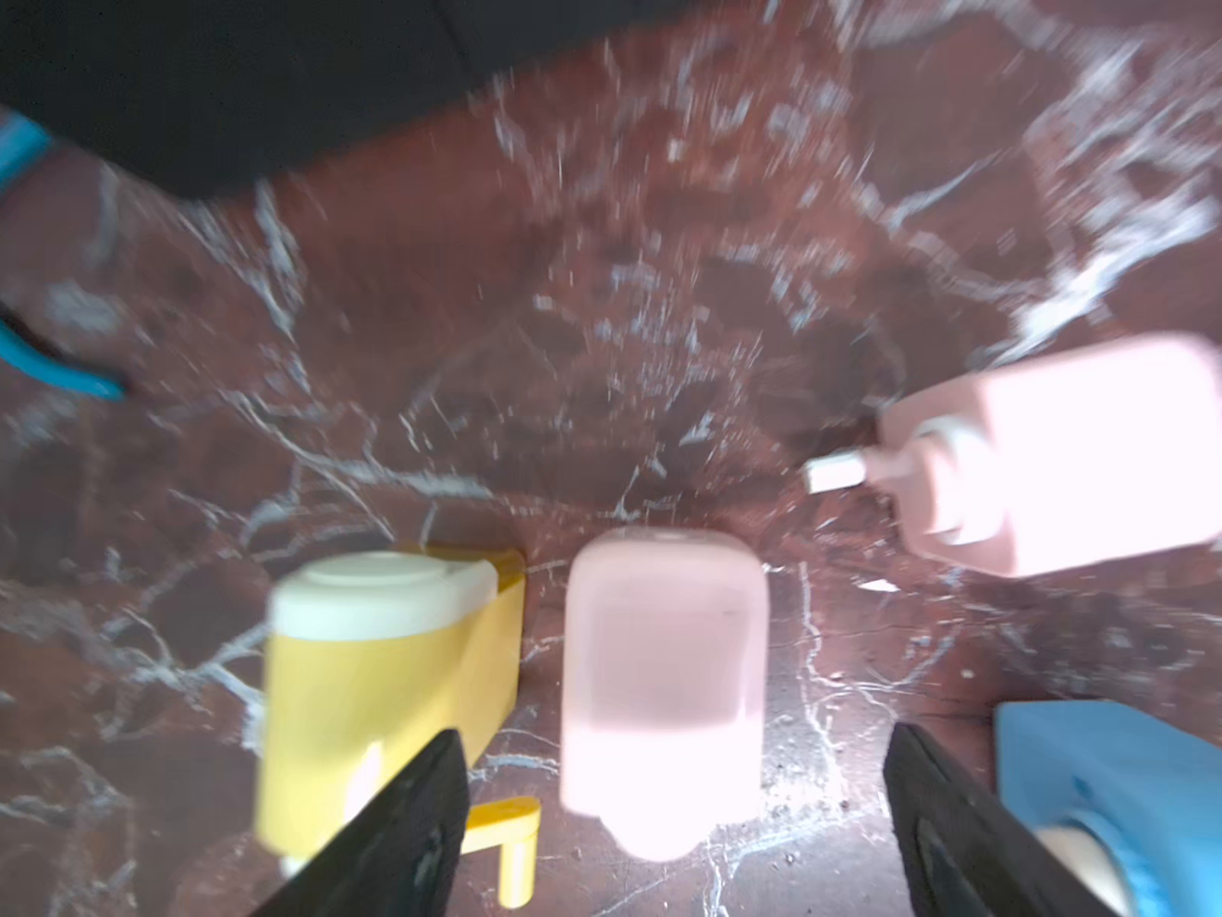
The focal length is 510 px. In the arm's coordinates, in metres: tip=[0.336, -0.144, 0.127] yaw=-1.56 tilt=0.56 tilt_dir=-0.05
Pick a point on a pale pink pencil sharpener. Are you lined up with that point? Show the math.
Pale pink pencil sharpener: pixel (666, 590)
Where the gripper would land: (673, 684)
Offset right in the picture ≈ -0.002 m
Offset up in the picture ≈ 0.022 m
Picture right, in the arm's axes = (cos(yaw), sin(yaw)) = (cos(-1.56), sin(-1.56)) = (0.011, -1.000)
Picture up, in the arm's axes = (-sin(yaw), cos(yaw)) = (1.000, 0.011)
Move = offset right · picture right + offset up · picture up = -0.002 · (0.011, -1.000) + 0.022 · (1.000, 0.011) = (0.022, 0.002) m
Goal = tip + move = (0.336, -0.144) + (0.022, 0.002) = (0.358, -0.142) m
Distance to move = √(0.022² + 0.002²) = 0.022 m
Lined up (within 0.02 m)? 0.022 ≥ 0.02, so no
